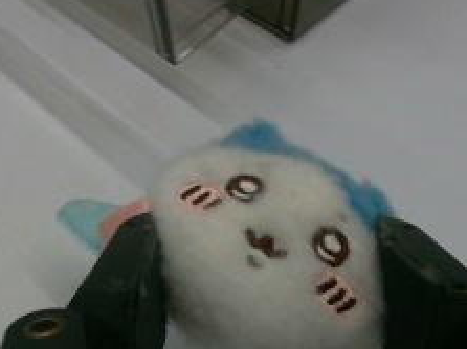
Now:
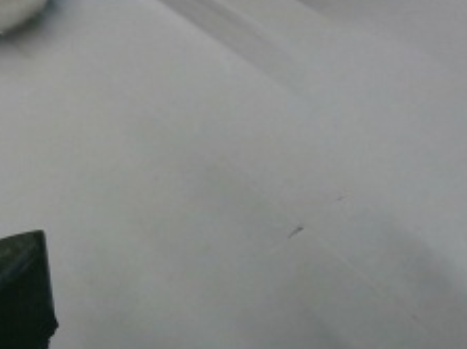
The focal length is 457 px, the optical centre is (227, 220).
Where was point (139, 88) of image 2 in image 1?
[18, 224]
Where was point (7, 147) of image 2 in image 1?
out of view
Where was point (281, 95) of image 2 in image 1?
hidden
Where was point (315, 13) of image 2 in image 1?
[216, 127]
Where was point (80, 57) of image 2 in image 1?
out of view
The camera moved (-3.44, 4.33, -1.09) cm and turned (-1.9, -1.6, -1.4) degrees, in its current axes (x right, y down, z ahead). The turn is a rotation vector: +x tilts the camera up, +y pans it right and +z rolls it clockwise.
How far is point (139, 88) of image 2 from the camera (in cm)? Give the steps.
In image 1: (18, 224)
Lens distortion: small
Corrected for the turn = (18, 224) rotated by (1.9, 1.6, 1.4) degrees = (33, 204)
Shift in y = 204 − 88 = 116 px
Pixels from centre = 204 − 220 = -16 px
Depth = (focal length × move down − pixels from centre × move ahead) ÷ shift = (457 × 4.33 − (-16) × (-1.09)) ÷ 116 = (1978.81 − 17.44) ÷ 116 = 1961.37 ÷ 116 = 16.9 cm
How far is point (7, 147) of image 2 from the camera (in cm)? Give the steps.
In image 1: out of view, so can't triangulate
Estimated depth ≈ 15.5 cm
